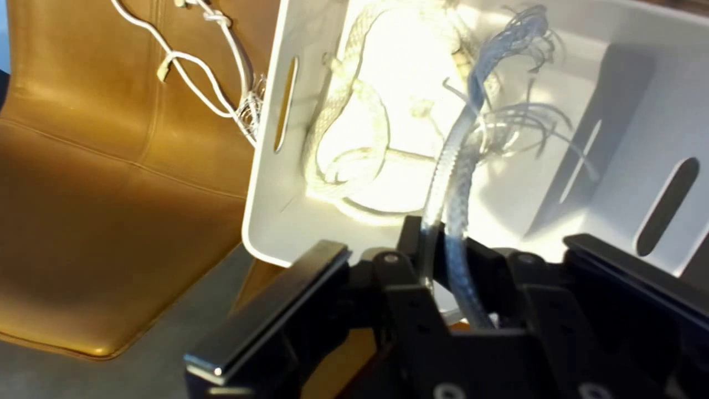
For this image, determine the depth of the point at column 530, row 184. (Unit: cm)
Around 47.7 cm.
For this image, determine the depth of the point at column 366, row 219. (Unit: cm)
Around 51.4 cm.
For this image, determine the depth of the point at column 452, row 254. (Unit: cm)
Around 14.3 cm.
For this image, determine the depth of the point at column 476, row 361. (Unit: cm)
Around 8.8 cm.
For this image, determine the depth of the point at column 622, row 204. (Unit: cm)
Around 42.1 cm.
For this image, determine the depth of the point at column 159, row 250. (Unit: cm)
Around 46.1 cm.
